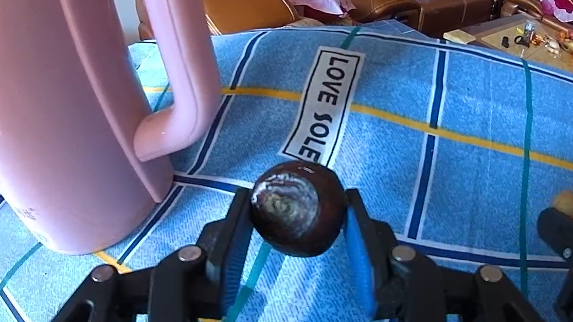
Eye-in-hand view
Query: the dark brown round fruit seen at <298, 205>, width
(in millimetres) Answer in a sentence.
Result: The dark brown round fruit seen at <298, 205> measures 34 millimetres across.
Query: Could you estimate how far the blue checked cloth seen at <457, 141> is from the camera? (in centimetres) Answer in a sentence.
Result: Measured from the camera, the blue checked cloth seen at <457, 141> is 18.2 centimetres away.
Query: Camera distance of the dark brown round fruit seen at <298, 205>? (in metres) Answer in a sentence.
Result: The camera sees the dark brown round fruit seen at <298, 205> at a depth of 0.102 metres.
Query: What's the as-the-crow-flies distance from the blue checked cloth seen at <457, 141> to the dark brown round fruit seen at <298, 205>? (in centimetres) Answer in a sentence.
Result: As the crow flies, the blue checked cloth seen at <457, 141> to the dark brown round fruit seen at <298, 205> is 13.6 centimetres.
